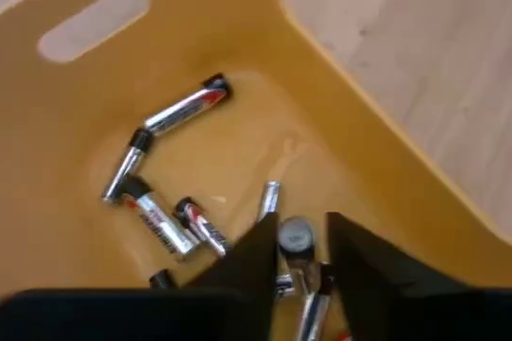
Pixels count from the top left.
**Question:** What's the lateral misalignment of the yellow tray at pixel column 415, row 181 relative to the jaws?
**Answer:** Right 5.2 centimetres

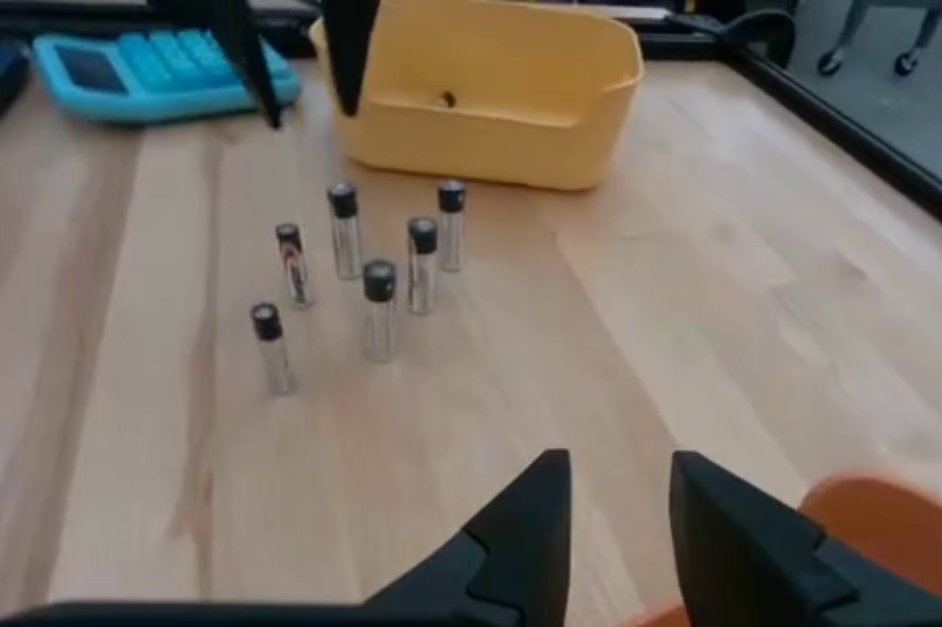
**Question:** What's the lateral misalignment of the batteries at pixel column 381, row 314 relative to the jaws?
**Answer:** Left 9.0 centimetres

